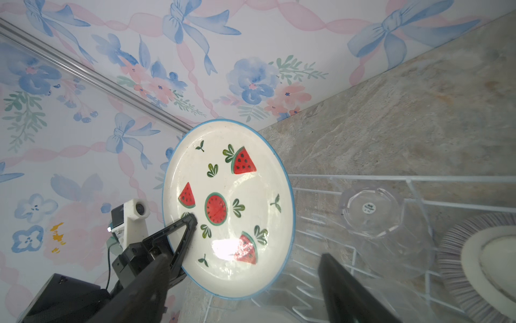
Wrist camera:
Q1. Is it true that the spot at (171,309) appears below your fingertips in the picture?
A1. Yes.

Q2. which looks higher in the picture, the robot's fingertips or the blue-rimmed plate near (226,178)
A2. The blue-rimmed plate near (226,178).

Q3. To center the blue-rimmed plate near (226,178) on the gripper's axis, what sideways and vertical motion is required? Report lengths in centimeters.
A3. Left: 2.0 centimeters / down: 3.5 centimeters.

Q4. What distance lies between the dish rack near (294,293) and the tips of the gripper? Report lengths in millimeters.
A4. 324 millimeters.

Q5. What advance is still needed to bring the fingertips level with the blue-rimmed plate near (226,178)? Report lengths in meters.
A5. 0.136 meters.

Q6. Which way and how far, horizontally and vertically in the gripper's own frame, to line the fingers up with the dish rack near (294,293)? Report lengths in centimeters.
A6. Right: 9.9 centimeters / down: 27.5 centimeters.

